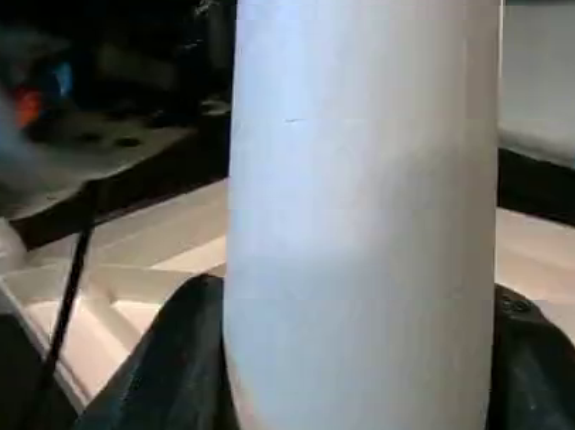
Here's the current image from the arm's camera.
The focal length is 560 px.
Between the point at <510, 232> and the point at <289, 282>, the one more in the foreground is the point at <289, 282>.
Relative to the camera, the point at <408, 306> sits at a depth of 0.073 meters.
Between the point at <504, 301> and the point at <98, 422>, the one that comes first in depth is the point at <98, 422>.
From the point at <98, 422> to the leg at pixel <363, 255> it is 0.038 meters.
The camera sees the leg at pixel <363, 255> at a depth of 0.073 meters.
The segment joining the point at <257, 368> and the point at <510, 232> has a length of 0.444 meters.
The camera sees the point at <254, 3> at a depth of 0.086 meters.
